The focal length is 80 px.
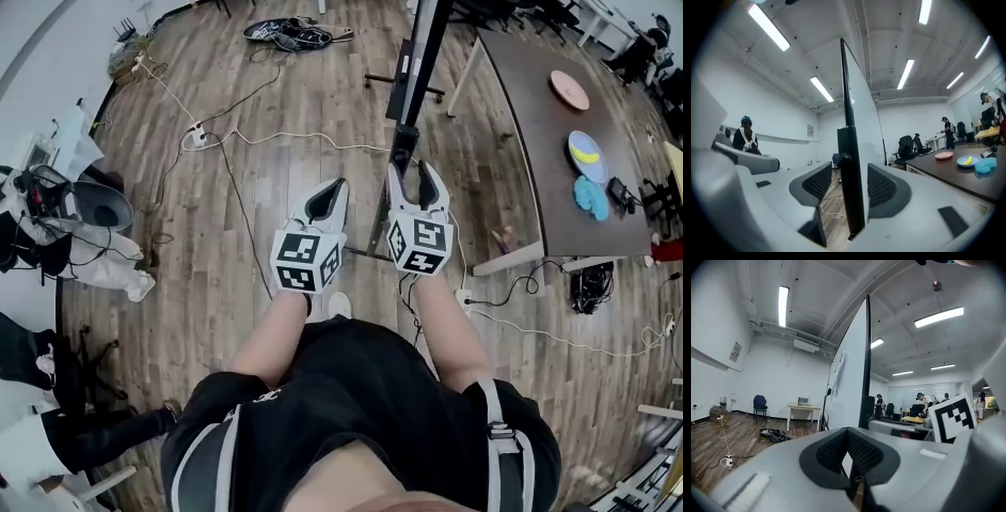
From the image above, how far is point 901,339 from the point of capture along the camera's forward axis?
271.6cm

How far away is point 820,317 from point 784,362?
201.8 centimetres

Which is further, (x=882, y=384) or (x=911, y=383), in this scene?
(x=882, y=384)

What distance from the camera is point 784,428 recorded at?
1.81 metres

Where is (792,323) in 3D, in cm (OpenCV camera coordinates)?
(-193.4, -217.5, 213.3)

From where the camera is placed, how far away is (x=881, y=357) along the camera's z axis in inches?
170.11

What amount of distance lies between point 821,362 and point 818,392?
1.27m

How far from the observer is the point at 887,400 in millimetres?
5543

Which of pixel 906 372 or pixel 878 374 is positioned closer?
pixel 906 372

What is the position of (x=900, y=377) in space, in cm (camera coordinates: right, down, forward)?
(359.2, -62.2, 518.7)

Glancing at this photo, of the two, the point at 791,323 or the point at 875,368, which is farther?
the point at 875,368

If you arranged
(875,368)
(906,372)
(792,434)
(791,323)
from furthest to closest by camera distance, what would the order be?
(875,368) > (906,372) > (791,323) > (792,434)

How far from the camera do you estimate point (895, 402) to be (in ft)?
16.49

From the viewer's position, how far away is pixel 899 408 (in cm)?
470.0

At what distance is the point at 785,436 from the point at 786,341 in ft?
10.46

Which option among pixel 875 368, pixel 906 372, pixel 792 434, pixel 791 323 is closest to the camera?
pixel 792 434

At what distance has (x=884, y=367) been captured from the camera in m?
5.52

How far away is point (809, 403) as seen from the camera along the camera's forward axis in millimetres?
2534

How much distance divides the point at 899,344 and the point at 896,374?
1864 mm

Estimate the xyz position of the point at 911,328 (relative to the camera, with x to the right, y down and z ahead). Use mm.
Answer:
(2133, -1977, 2087)

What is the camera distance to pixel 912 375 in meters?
4.57

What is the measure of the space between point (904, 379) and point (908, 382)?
0.28m

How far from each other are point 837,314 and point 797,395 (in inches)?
116.77
